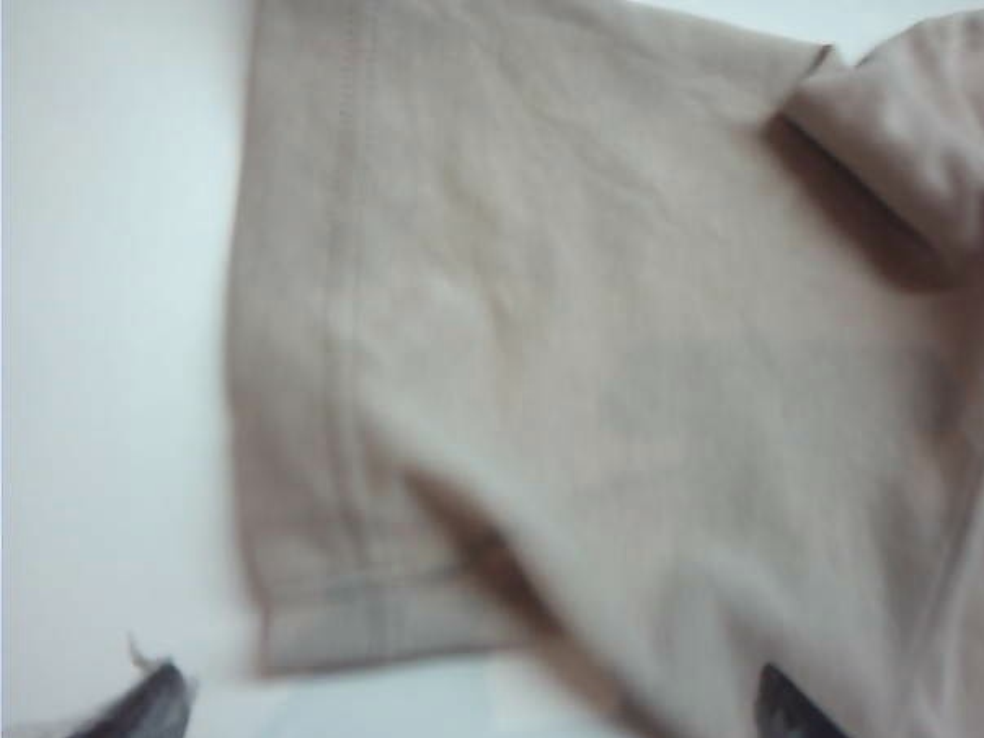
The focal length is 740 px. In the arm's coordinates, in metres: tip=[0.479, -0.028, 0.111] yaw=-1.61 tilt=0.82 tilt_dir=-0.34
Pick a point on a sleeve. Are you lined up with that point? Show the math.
Sleeve: pixel (914, 147)
Where the gripper would land if lowered vertically: (394, 652)
Gap right in the picture: about 0.139 m
Gap up in the picture: about 0.141 m
Picture right, in the arm's axes = (cos(yaw), sin(yaw)) = (cos(-1.61), sin(-1.61)) = (-0.039, -0.999)
Picture up, in the arm's axes = (-sin(yaw), cos(yaw)) = (0.999, -0.039)
Move = gap right * picture right + gap up * picture up = 0.139 * (-0.039, -0.999) + 0.141 * (0.999, -0.039) = (0.135, -0.144) m
Goal = tip + move = (0.479, -0.028) + (0.135, -0.144) = (0.614, -0.172) m
Distance to move = sqrt(0.135^2 + (-0.144)^2) = 0.197 m
Lined up (within 0.02 m)? 0.197 >= 0.02, so no
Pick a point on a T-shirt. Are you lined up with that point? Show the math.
T-shirt: pixel (335, 327)
Where the gripper would land if lowered vertically: (394, 652)
Gap right in the picture: about -0.018 m
Gap up in the picture: about 0.068 m
Picture right, in the arm's axes = (cos(yaw), sin(yaw)) = (cos(-1.61), sin(-1.61)) = (-0.039, -0.999)
Picture up, in the arm's axes = (-sin(yaw), cos(yaw)) = (0.999, -0.039)
Move = gap right * picture right + gap up * picture up = -0.018 * (-0.039, -0.999) + 0.068 * (0.999, -0.039) = (0.069, 0.015) m
Goal = tip + move = (0.479, -0.028) + (0.069, 0.015) = (0.548, -0.013) m
Distance to move = sqrt(0.069^2 + 0.015^2) = 0.071 m
Lined up (within 0.02 m)? 0.071 >= 0.02, so no
